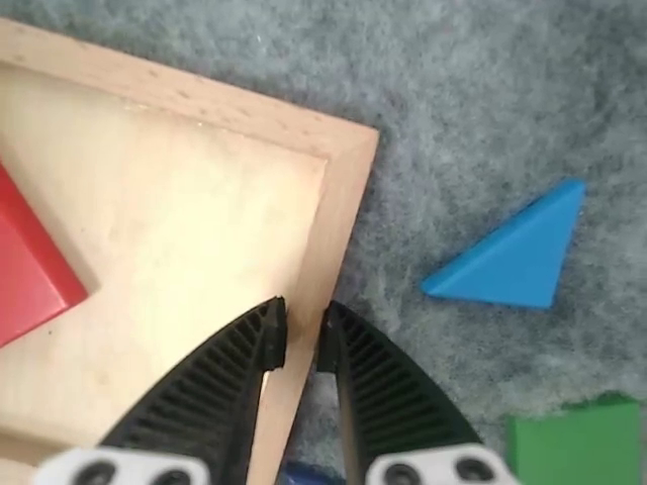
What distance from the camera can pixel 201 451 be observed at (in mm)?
76

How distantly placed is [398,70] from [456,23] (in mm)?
19

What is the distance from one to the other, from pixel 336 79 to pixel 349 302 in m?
0.062

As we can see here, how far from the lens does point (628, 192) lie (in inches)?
5.05

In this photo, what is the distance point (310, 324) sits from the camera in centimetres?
12.2

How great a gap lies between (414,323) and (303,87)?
73 millimetres

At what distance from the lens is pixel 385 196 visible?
0.126 metres

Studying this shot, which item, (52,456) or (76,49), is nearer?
(76,49)

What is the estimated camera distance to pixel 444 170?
0.411 ft

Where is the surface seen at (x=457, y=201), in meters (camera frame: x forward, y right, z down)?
(0.127, 0.035, -0.012)

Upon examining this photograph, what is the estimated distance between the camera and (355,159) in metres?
0.113

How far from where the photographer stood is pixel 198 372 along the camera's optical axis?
9.3 cm

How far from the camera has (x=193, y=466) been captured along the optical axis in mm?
70

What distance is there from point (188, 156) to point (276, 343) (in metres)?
0.054

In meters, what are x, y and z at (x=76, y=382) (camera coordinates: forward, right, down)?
(0.133, -0.074, 0.041)

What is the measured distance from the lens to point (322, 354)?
0.114 m

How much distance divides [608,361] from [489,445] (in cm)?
4.4

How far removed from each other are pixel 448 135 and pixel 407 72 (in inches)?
0.79

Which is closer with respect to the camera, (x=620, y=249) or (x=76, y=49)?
(x=76, y=49)

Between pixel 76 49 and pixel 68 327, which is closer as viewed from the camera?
pixel 76 49

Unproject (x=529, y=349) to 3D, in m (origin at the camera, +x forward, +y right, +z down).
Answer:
(0.136, 0.058, 0.032)
